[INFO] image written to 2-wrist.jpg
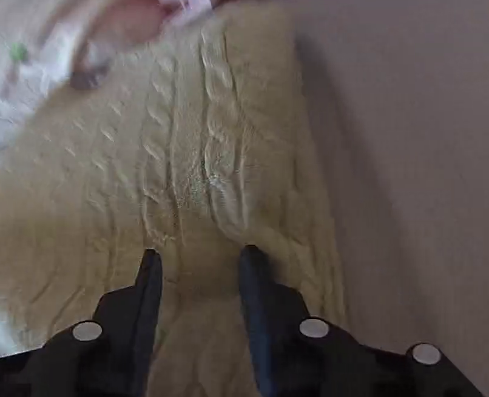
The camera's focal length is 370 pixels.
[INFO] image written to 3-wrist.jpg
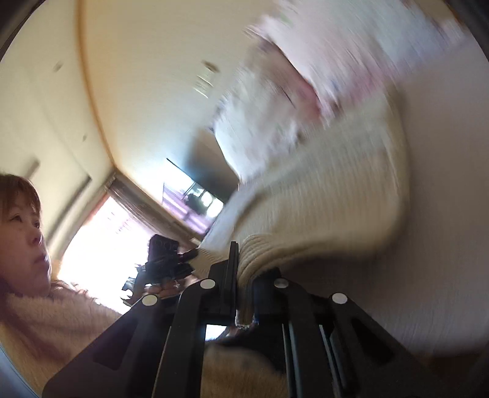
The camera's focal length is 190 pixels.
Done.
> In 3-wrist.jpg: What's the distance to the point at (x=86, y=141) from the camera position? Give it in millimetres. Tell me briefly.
Close to 2032 mm.
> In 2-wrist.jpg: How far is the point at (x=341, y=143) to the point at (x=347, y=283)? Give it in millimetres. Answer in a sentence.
It's about 68 mm.
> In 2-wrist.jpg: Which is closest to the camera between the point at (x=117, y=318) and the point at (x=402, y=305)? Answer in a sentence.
The point at (x=117, y=318) is the nearer one.
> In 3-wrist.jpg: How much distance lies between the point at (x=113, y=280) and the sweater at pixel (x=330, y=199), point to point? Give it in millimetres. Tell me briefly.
Estimated: 4467 mm.
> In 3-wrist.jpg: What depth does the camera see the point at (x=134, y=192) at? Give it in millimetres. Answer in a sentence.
It's roughly 3232 mm from the lens.
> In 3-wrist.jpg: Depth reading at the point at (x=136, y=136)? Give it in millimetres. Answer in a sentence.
I'd say 1550 mm.
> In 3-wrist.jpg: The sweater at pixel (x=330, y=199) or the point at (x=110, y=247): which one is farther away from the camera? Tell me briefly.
Looks like the point at (x=110, y=247).
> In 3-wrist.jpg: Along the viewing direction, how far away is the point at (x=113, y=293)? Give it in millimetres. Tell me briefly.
Close to 3021 mm.
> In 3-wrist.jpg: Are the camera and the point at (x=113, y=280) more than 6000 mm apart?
no
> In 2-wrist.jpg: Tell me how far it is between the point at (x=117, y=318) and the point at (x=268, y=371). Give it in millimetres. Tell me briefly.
roughly 38 mm
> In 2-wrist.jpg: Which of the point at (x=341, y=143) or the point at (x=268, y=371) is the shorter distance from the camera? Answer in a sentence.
That's the point at (x=268, y=371).
